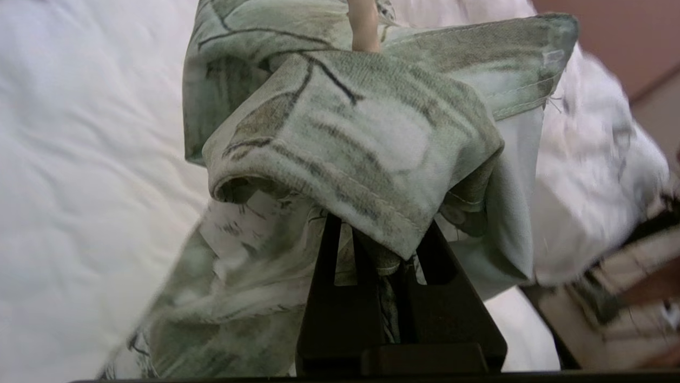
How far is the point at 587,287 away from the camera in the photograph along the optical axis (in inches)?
53.07

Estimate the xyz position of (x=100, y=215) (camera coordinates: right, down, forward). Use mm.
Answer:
(-251, 26, 361)

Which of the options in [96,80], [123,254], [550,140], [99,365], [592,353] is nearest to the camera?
[99,365]

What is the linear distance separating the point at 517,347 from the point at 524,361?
0.026 meters

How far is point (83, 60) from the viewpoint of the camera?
0.458 metres

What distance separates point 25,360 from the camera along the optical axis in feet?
0.859

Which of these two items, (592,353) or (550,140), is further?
(592,353)

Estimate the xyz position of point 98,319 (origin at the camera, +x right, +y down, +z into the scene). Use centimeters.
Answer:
(-20.8, 11.0, 29.5)

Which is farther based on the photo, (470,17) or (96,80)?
(470,17)

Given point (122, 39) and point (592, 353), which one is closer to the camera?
point (122, 39)

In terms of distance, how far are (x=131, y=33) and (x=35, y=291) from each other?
1.310ft

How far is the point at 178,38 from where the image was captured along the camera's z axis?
0.558 meters

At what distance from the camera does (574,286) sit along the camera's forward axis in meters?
1.384

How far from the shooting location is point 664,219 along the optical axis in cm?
103.2

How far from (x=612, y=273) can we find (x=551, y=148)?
87.1 centimetres

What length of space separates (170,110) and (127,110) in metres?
0.049

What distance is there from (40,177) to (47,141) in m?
0.049

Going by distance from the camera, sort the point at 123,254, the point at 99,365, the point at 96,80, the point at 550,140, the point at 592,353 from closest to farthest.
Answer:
1. the point at 99,365
2. the point at 123,254
3. the point at 96,80
4. the point at 550,140
5. the point at 592,353

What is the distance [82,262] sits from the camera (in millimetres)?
324

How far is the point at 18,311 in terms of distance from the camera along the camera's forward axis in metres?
0.281

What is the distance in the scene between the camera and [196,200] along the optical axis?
0.414 m

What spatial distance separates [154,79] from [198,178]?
17.1 centimetres

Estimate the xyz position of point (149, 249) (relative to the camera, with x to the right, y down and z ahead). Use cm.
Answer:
(-19.8, 6.0, 35.8)
